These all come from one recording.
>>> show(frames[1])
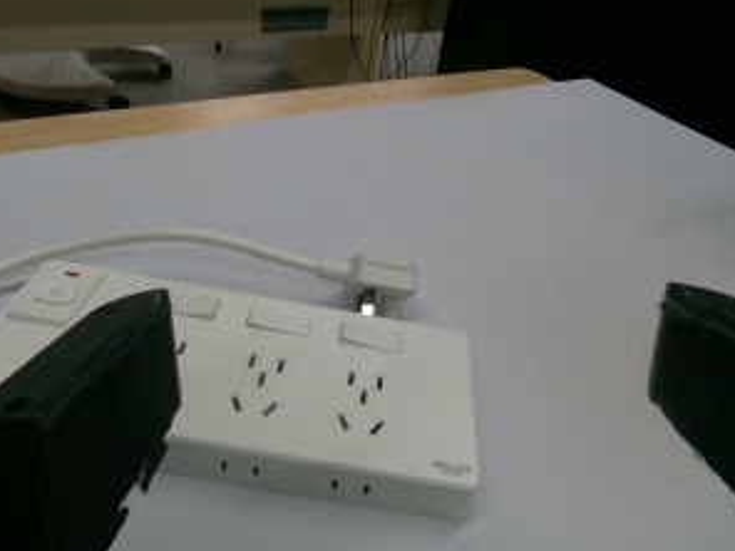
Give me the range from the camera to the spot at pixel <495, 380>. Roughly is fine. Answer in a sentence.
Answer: From the lens, the spot at pixel <495, 380> is about 28cm away.
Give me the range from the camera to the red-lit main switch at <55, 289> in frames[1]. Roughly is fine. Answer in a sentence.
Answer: The camera sees the red-lit main switch at <55, 289> in frames[1] at a depth of 25cm.
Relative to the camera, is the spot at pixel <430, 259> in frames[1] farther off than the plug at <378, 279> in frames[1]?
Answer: yes
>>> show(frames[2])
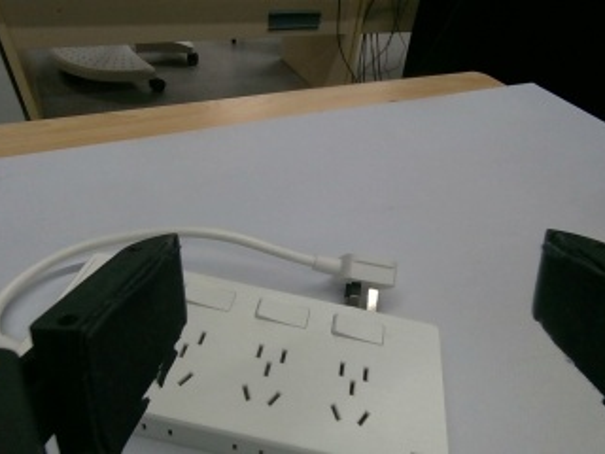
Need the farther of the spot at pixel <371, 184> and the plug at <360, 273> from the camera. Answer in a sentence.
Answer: As for the spot at pixel <371, 184> and the plug at <360, 273>, the farther away is the spot at pixel <371, 184>.
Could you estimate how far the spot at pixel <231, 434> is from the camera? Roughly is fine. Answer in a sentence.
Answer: The camera depth at the spot at pixel <231, 434> is 19cm.
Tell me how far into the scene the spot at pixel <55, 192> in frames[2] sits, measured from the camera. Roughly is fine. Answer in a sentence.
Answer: The spot at pixel <55, 192> in frames[2] sits 32cm from the camera.
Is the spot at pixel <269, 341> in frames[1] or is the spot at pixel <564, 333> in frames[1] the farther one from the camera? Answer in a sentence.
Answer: Of the spot at pixel <269, 341> in frames[1] and the spot at pixel <564, 333> in frames[1], the camera is farther from the spot at pixel <564, 333> in frames[1].
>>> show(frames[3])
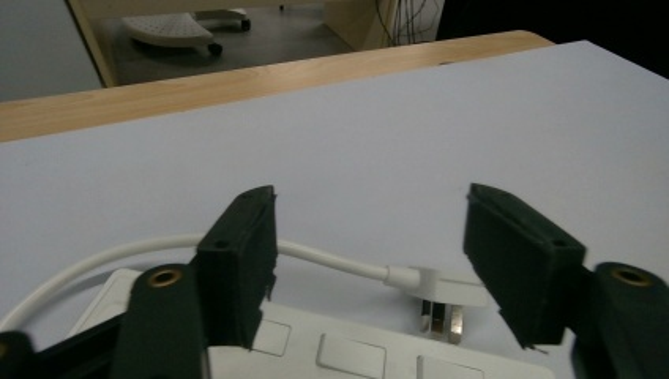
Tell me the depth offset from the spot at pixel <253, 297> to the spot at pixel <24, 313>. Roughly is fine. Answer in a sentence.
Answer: Compared with the spot at pixel <253, 297>, the spot at pixel <24, 313> is farther from the lens by 9cm.
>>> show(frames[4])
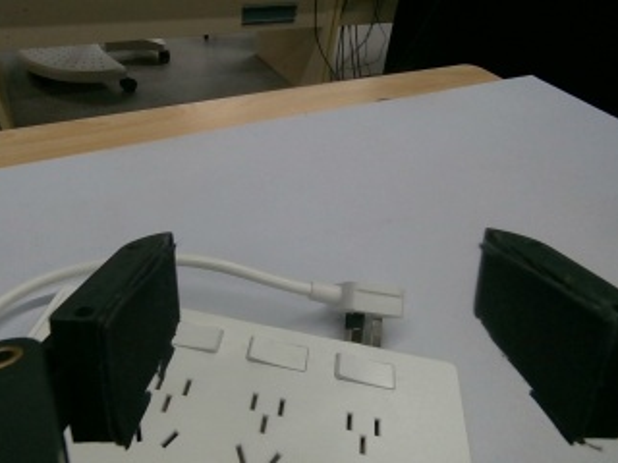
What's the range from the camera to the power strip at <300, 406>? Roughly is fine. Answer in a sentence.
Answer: In this image, the depth of the power strip at <300, 406> is roughly 19cm.
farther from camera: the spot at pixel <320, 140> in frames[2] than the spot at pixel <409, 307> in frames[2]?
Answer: yes
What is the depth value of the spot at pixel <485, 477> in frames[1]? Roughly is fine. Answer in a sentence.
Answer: The estimated depth of the spot at pixel <485, 477> in frames[1] from the camera is 24cm.
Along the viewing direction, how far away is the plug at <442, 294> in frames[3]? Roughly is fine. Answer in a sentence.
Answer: The range from the camera to the plug at <442, 294> in frames[3] is 17cm.
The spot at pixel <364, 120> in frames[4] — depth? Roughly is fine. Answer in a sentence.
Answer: The photo places the spot at pixel <364, 120> in frames[4] at a depth of 45cm.
